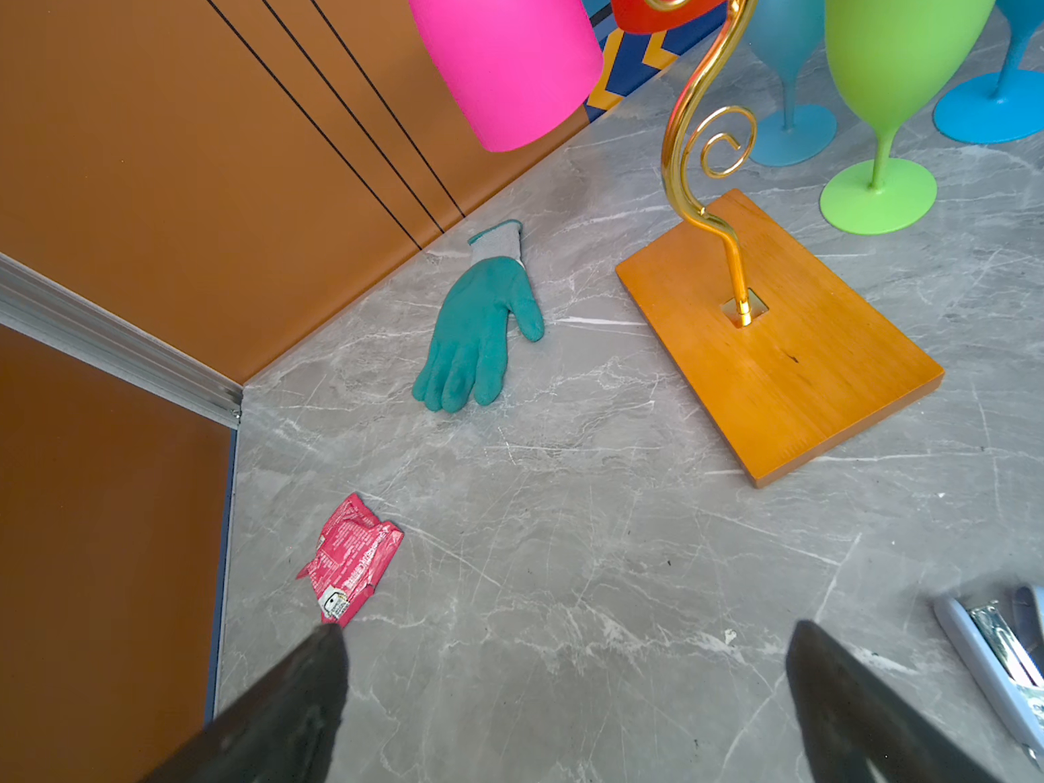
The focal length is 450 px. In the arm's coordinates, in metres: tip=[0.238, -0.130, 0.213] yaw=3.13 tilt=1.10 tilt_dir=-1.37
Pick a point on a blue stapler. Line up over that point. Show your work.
Blue stapler: pixel (1034, 668)
Spot straight below the gripper: (703, 689)
Gap right in the image ≈ 0.140 m
Gap up in the image ≈ 0.003 m
Image right, in the arm's axes = (cos(yaw), sin(yaw)) = (cos(3.13), sin(3.13)) = (-1.000, 0.012)
Image up, in the arm's axes = (-sin(yaw), cos(yaw)) = (-0.012, -1.000)
Move = gap right * image right + gap up * image up = 0.140 * (-1.000, 0.012) + 0.003 * (-0.012, -1.000) = (-0.140, -0.001) m
New position = tip + move = (0.238, -0.130) + (-0.140, -0.001) = (0.098, -0.131) m
Length of the move = sqrt((-0.140)^2 + (-0.001)^2) = 0.140 m
Lined up before moving (within 0.02 m)? 0.140 >= 0.02, so no
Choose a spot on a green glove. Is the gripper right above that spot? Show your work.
Green glove: pixel (492, 290)
Spot straight below the gripper: (703, 689)
Gap right in the image ≈ -0.148 m
Gap up in the image ≈ 0.320 m
Image right, in the arm's axes = (cos(yaw), sin(yaw)) = (cos(3.13), sin(3.13)) = (-1.000, 0.012)
Image up, in the arm's axes = (-sin(yaw), cos(yaw)) = (-0.012, -1.000)
Move = gap right * image right + gap up * image up = -0.148 * (-1.000, 0.012) + 0.320 * (-0.012, -1.000) = (0.144, -0.322) m
New position = tip + move = (0.238, -0.130) + (0.144, -0.322) = (0.382, -0.452) m
Length of the move = sqrt(0.144^2 + (-0.322)^2) = 0.353 m
Lined up (within 0.02 m)? 0.353 >= 0.02, so no
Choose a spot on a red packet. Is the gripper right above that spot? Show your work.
Red packet: pixel (357, 544)
Spot straight below the gripper: (703, 689)
Gap right in the image ≈ -0.266 m
Gap up in the image ≈ 0.104 m
Image right, in the arm's axes = (cos(yaw), sin(yaw)) = (cos(3.13), sin(3.13)) = (-1.000, 0.012)
Image up, in the arm's axes = (-sin(yaw), cos(yaw)) = (-0.012, -1.000)
Move = gap right * image right + gap up * image up = -0.266 * (-1.000, 0.012) + 0.104 * (-0.012, -1.000) = (0.265, -0.107) m
New position = tip + move = (0.238, -0.130) + (0.265, -0.107) = (0.503, -0.237) m
Length of the move = sqrt(0.265^2 + (-0.107)^2) = 0.286 m
Lined up (within 0.02 m)? 0.286 >= 0.02, so no
